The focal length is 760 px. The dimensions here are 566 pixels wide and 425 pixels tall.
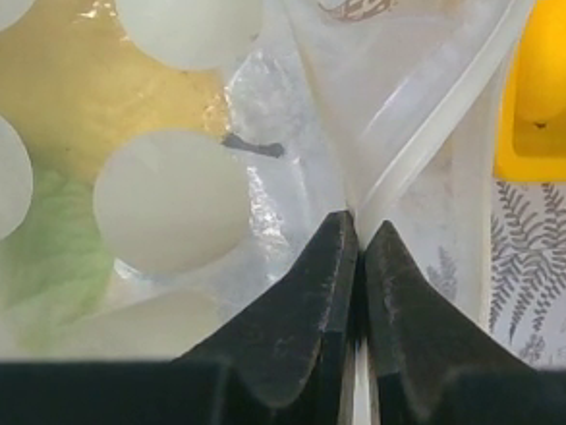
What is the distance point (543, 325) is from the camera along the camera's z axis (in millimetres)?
445

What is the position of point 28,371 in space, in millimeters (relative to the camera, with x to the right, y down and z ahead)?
(-11, 7, 36)

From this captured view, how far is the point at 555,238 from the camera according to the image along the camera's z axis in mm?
440

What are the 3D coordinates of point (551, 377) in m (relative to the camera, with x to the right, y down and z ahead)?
(0.012, 0.007, 0.033)

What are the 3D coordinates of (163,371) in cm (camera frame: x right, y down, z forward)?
(-0.5, 0.7, 3.5)

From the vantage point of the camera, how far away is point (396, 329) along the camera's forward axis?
8.9 centimetres

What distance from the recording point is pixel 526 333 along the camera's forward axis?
43.7 cm

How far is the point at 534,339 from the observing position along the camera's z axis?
0.441 meters

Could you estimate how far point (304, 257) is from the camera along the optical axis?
0.384 ft

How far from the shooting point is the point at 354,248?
123 millimetres

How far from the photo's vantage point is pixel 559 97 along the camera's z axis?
0.342m

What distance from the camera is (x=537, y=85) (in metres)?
0.332
